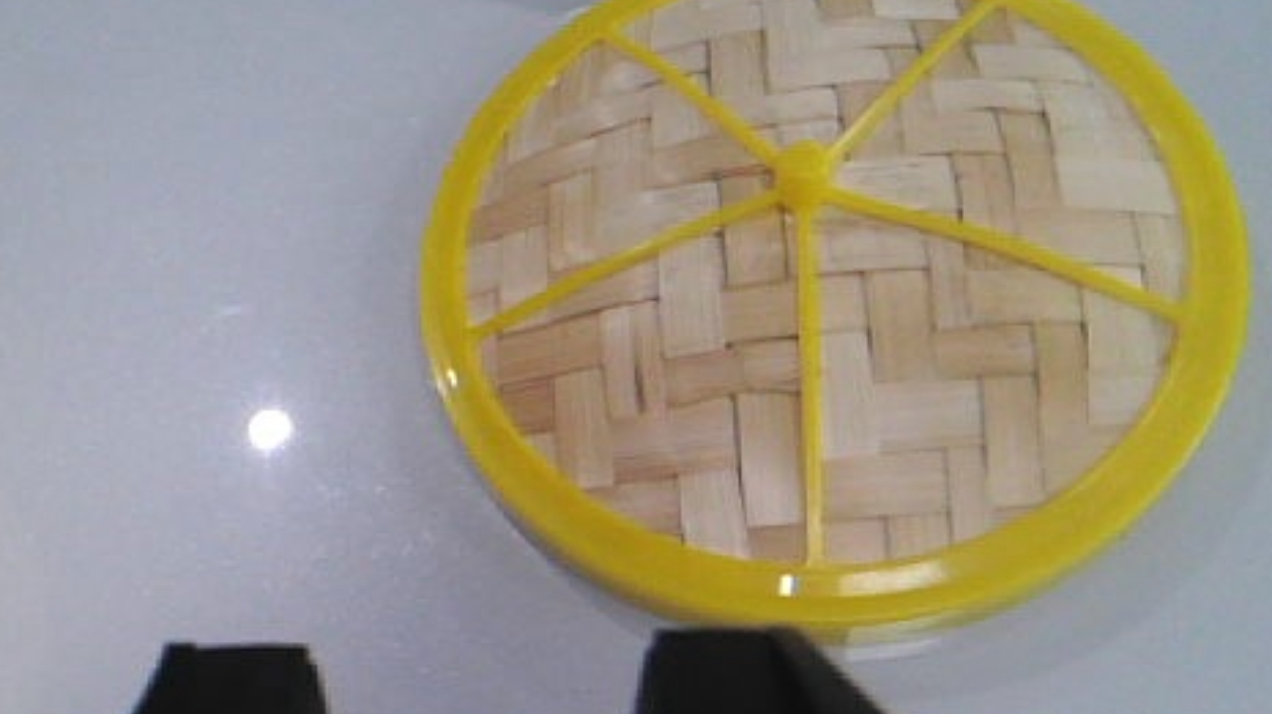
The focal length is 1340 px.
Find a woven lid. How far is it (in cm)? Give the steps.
Pixel: (832, 258)
Opposite edges: (425, 287), (1246, 287)
Apparent size = 1246 - 425 = 821 px
Actual size ~ 21.5 cm
Distance from the camera = focal length * actual size / apparent size = 1340 * 21.5 / 821 = 35.1 cm
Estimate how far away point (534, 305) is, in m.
0.376
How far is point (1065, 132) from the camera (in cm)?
36.7
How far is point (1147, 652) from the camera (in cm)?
32.7
